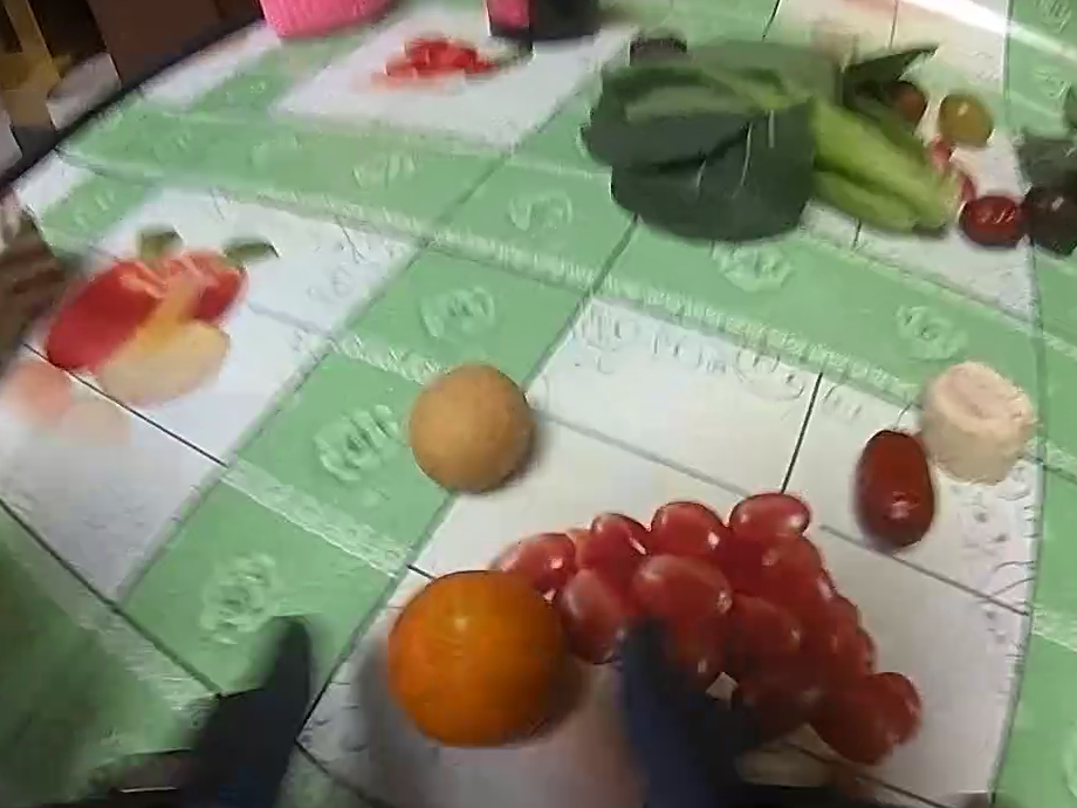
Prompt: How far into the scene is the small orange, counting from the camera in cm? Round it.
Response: 11 centimeters

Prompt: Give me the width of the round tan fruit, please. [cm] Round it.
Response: 3 centimeters

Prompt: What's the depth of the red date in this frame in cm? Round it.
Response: 13 centimeters

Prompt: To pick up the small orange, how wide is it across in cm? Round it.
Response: 3 centimeters

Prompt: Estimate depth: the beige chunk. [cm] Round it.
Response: 14 centimeters

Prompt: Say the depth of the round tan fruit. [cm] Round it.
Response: 15 centimeters

